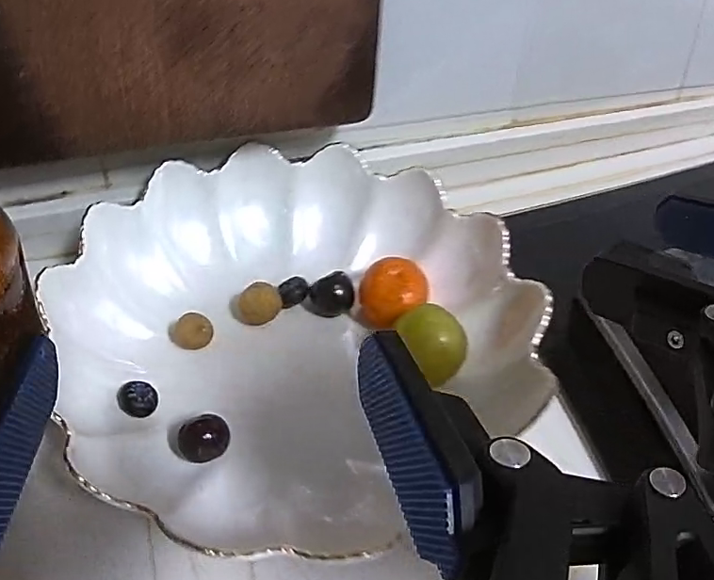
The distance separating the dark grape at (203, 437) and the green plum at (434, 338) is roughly 13.3 centimetres.
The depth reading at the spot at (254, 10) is 29.8 centimetres.
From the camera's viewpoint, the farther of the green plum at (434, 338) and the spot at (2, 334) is the green plum at (434, 338).
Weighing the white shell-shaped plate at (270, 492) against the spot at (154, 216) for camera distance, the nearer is the white shell-shaped plate at (270, 492).
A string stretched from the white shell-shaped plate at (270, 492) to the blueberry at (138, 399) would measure 8.9 centimetres.
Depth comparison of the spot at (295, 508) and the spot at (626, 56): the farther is the spot at (626, 56).
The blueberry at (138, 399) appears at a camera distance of 30.0 centimetres.
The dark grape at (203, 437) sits 28.6 centimetres from the camera.
